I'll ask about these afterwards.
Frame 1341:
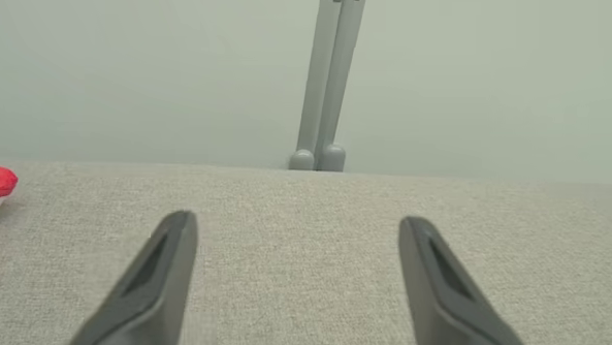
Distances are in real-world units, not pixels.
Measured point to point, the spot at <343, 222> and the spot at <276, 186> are 7 cm apart.
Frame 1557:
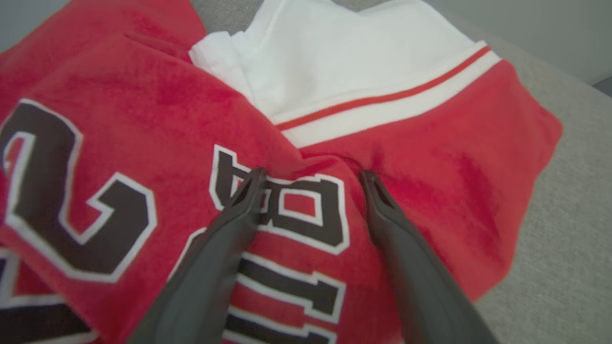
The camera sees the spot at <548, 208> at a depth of 11 cm.
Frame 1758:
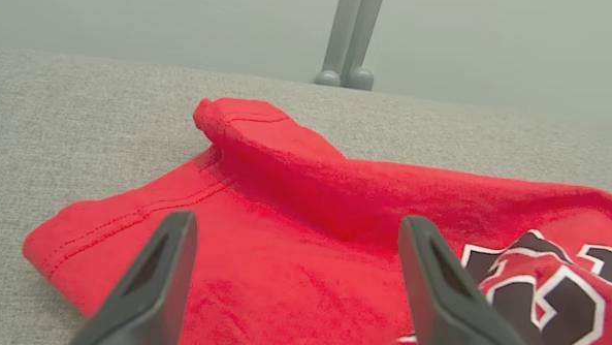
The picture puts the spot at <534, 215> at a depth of 22 cm.
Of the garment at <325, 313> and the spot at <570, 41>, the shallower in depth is the garment at <325, 313>.
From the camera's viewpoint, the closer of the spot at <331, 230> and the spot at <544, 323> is the spot at <544, 323>.
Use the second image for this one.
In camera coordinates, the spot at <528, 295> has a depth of 10 cm.
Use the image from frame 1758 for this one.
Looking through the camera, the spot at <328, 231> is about 24 cm away.
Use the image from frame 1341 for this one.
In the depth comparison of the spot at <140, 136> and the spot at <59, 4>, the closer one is the spot at <59, 4>.
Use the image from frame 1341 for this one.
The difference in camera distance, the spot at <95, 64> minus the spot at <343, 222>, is 26 cm.
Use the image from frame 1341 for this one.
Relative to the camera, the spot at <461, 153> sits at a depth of 87 cm.
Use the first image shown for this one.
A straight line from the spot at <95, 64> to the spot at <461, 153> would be 59 cm long.
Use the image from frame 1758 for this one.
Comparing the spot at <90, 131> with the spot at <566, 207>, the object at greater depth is the spot at <90, 131>.
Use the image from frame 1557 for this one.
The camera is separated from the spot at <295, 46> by 14 cm.
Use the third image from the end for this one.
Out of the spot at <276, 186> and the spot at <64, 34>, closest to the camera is the spot at <276, 186>.
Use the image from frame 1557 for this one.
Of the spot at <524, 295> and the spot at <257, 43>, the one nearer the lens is the spot at <524, 295>.
